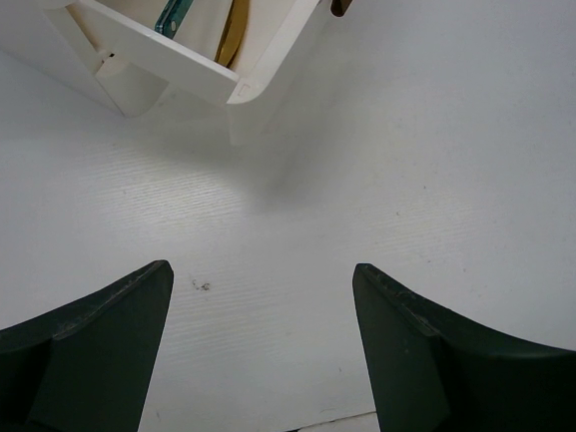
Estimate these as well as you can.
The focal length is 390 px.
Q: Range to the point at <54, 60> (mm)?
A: 320 millimetres
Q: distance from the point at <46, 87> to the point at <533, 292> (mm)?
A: 515 millimetres
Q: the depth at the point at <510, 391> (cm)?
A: 5.2 centimetres
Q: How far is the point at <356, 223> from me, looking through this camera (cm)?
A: 37.4 centimetres
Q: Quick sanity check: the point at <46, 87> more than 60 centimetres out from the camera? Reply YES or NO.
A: NO
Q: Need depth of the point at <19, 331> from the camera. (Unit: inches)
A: 3.1 inches
